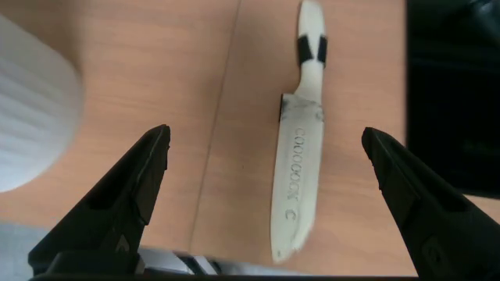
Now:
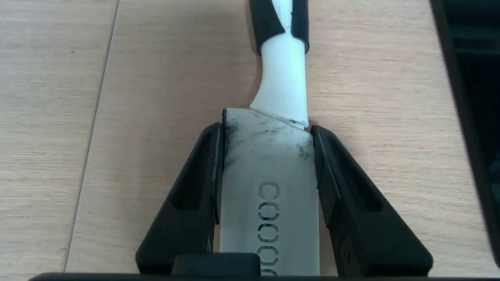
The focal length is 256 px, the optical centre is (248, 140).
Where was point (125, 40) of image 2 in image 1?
[231, 51]
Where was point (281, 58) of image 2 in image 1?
[314, 71]
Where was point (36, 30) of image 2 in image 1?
[185, 41]
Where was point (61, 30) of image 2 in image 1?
[198, 42]
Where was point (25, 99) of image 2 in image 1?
[181, 77]
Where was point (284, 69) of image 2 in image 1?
[315, 77]
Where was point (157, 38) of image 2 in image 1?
[248, 51]
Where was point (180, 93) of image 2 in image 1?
[258, 83]
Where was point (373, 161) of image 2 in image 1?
[356, 131]
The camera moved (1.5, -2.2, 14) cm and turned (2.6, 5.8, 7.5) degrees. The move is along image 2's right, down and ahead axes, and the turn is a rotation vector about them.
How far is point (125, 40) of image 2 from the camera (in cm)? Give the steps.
In image 1: (231, 51)
Lens distortion: small
Corrected for the turn = (231, 51) rotated by (-2.6, -5.8, -7.5) degrees = (194, 67)
Shift in x = 194 - 125 = 69 px
Pixels from centre = 194 - 248 = -54 px
Depth = (focal length * move right - pixels from centre * move ahead) / shift = (256 * 1.5 - (-54) * 14) / 69 = (384 - (-756)) / 69 = 1140 / 69 = 16.5 cm
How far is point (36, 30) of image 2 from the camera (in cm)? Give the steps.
In image 1: (185, 41)
Lens distortion: small
Corrected for the turn = (185, 41) rotated by (-2.6, -5.8, -7.5) degrees = (146, 62)
Shift in x = 146 - 36 = 110 px
Pixels from centre = 146 - 248 = -102 px
Depth = (focal length * move right - pixels from centre * move ahead) / shift = (256 * 1.5 - (-102) * 14) / 110 = (384 - (-1428)) / 110 = 1812 / 110 = 16.5 cm
